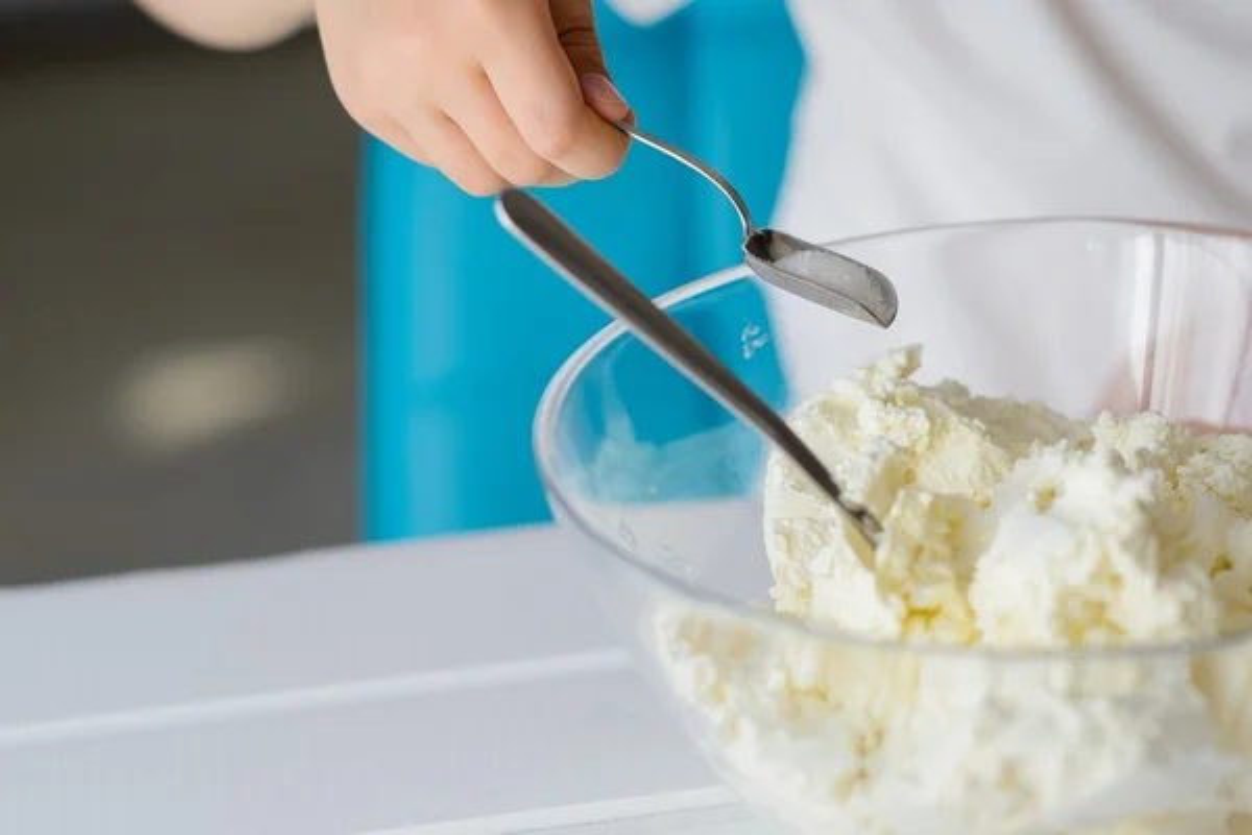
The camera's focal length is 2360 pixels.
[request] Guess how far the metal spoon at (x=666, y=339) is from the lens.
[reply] 632 millimeters
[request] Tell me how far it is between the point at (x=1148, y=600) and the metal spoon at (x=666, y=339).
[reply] 144 millimeters
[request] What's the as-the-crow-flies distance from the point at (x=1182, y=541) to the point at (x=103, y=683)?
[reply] 374 millimeters
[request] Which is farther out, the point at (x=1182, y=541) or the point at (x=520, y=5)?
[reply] the point at (x=520, y=5)
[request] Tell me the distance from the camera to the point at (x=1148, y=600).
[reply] 588 millimeters
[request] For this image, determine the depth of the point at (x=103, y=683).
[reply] 797 millimeters
